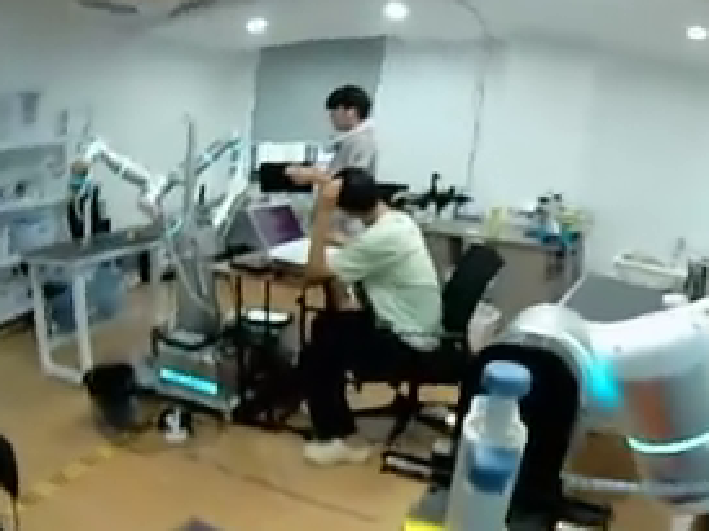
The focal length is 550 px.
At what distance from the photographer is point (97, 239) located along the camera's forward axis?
3109 millimetres

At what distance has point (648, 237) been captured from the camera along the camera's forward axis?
436.5cm

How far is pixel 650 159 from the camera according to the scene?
4280 mm

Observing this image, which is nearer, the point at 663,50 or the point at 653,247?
the point at 663,50

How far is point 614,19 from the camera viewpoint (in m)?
3.539

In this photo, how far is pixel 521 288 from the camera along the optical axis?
3.582 m

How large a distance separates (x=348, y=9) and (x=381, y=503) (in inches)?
154.80

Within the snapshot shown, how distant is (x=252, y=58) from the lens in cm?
625.3

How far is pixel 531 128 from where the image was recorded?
4.705 meters

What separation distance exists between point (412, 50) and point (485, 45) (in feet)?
2.401

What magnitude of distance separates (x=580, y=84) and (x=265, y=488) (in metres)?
4.196

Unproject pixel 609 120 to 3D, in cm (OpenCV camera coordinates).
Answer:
(214.1, -137.6, 439.9)

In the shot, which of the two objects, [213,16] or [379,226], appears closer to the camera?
[379,226]

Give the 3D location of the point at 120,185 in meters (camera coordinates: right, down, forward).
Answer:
(-2.283, -0.853, 4.956)

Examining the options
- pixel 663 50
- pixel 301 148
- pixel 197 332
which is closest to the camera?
pixel 197 332

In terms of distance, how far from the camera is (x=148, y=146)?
17.201 ft

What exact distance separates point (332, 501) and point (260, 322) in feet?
3.638

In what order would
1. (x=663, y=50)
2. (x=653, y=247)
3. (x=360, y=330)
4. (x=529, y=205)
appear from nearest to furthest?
(x=360, y=330) → (x=663, y=50) → (x=653, y=247) → (x=529, y=205)

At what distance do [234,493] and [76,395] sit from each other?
54.41 inches

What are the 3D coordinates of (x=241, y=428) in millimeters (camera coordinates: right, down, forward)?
(-540, 716, 2428)

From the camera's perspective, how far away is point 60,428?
7.806 ft

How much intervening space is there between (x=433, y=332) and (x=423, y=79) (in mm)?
3805

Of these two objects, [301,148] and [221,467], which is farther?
[301,148]
